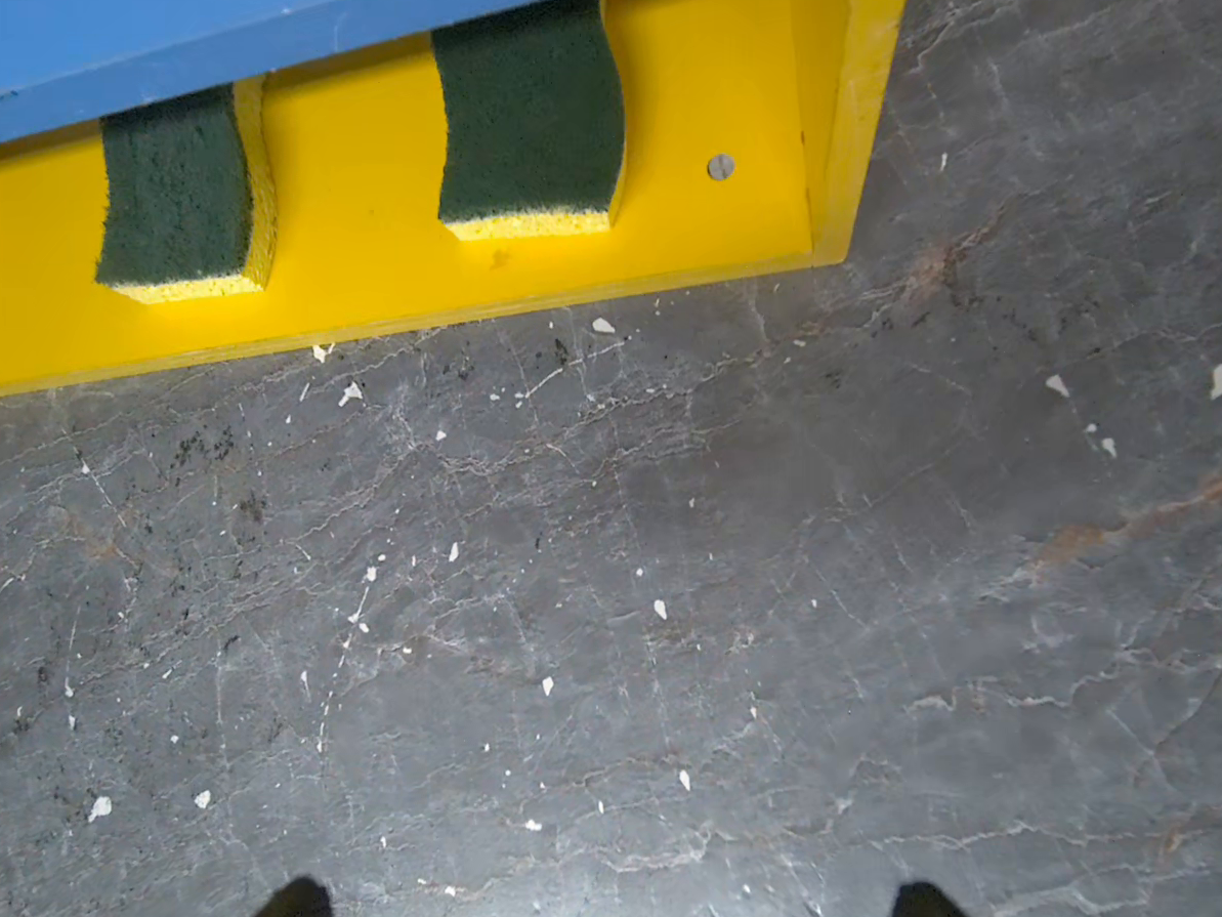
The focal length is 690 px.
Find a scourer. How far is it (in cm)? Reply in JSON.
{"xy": [530, 79], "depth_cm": 25.0}
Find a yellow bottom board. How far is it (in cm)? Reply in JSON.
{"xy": [373, 272], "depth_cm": 28.3}
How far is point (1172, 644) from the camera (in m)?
0.216
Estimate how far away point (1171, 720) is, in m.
0.213
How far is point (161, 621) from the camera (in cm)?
30.1
